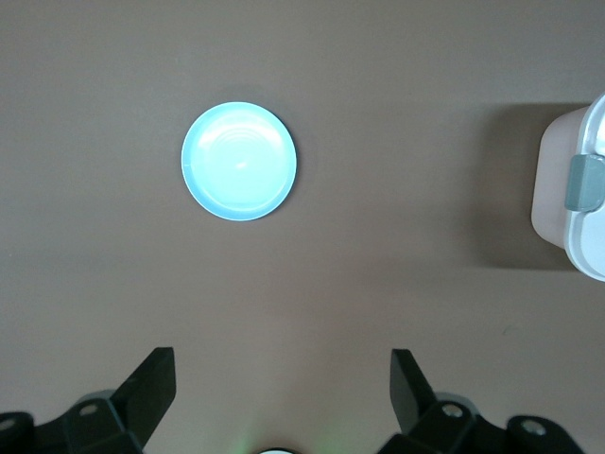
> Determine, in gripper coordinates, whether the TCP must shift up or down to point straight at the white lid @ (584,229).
Go up.
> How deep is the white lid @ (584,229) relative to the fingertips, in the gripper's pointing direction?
The white lid @ (584,229) is 0.267 m ahead.
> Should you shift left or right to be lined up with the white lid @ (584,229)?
Right, judging by the image.
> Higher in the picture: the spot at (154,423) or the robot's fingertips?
In the picture, the robot's fingertips appear higher than the spot at (154,423).
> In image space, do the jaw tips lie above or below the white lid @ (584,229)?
In the 2D image, the jaw tips are below the white lid @ (584,229).
